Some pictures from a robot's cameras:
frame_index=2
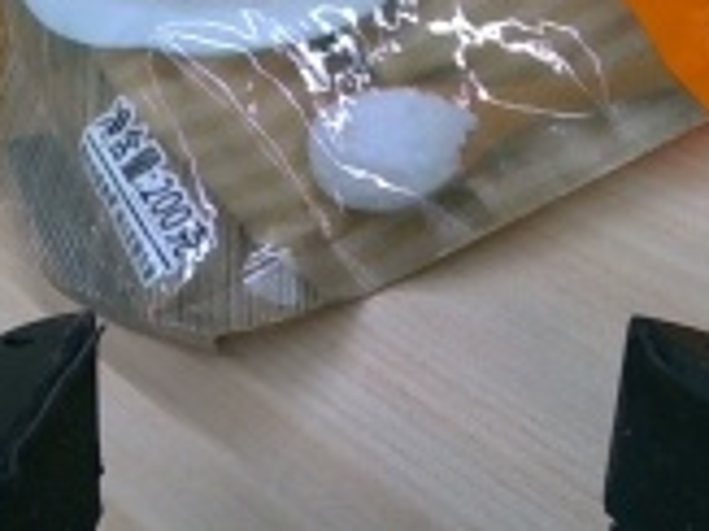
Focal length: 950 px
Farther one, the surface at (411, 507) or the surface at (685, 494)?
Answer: Seen from the camera, of the surface at (411, 507) and the surface at (685, 494) the further one is the surface at (411, 507).
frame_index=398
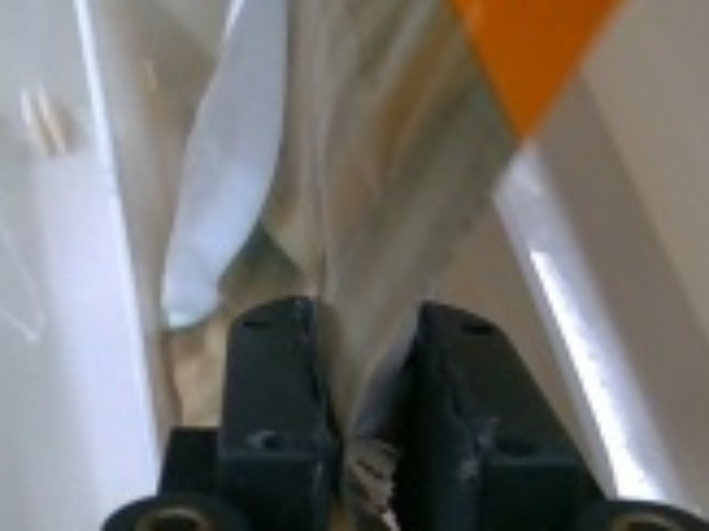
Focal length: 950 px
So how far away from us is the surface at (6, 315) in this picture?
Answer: The distance from the camera to the surface at (6, 315) comes out to 20cm.
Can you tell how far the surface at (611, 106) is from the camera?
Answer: The z-distance from the camera to the surface at (611, 106) is 21cm.
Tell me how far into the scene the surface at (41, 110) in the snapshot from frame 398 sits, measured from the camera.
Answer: The range from the camera to the surface at (41, 110) in the snapshot from frame 398 is 22cm.
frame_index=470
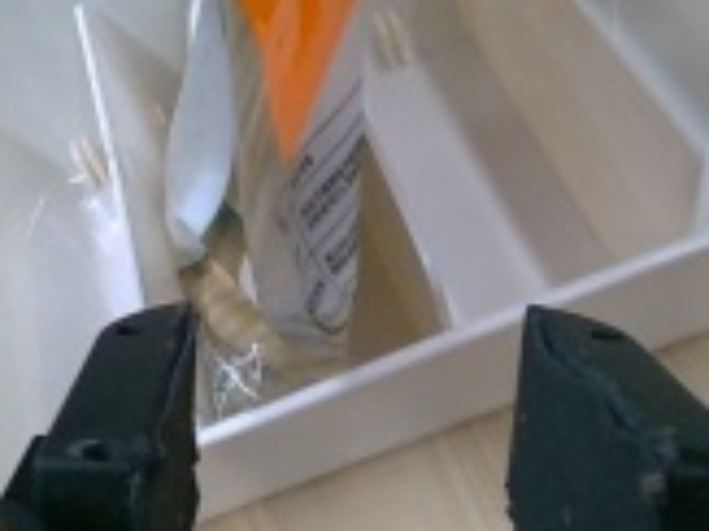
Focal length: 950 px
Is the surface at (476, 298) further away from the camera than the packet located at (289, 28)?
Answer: Yes.
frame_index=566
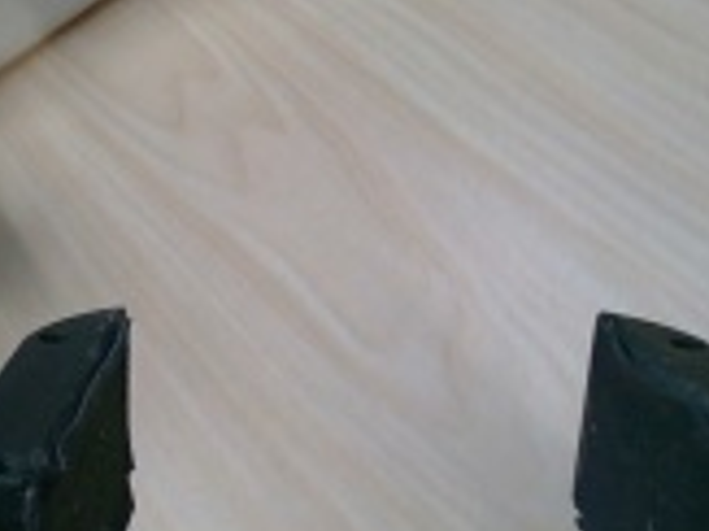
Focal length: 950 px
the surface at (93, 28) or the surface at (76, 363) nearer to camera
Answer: Between the surface at (93, 28) and the surface at (76, 363), the lens is nearest to the surface at (76, 363).
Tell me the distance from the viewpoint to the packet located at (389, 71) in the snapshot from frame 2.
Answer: The scene depth at the packet located at (389, 71) in the snapshot from frame 2 is 16cm.
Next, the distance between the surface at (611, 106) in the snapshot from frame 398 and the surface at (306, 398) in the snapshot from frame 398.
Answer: Straight-line distance, the surface at (611, 106) in the snapshot from frame 398 to the surface at (306, 398) in the snapshot from frame 398: 15cm.
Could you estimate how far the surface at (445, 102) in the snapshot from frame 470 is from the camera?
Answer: The surface at (445, 102) in the snapshot from frame 470 sits 29cm from the camera.
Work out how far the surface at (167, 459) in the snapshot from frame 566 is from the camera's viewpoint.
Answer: The distance between the lens and the surface at (167, 459) in the snapshot from frame 566 is 24cm.
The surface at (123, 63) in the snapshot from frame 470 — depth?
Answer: The surface at (123, 63) in the snapshot from frame 470 has a depth from the camera of 26cm.
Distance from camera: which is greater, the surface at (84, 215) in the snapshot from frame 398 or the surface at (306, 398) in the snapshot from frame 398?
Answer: Of the two, the surface at (84, 215) in the snapshot from frame 398 and the surface at (306, 398) in the snapshot from frame 398, the farther is the surface at (84, 215) in the snapshot from frame 398.
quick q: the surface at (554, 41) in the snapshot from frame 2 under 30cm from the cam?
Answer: Yes.
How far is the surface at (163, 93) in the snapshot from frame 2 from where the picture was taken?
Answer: Relative to the camera, the surface at (163, 93) in the snapshot from frame 2 sits at a depth of 16cm.
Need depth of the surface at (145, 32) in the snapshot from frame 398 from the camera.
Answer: The distance from the camera to the surface at (145, 32) in the snapshot from frame 398 is 19cm.
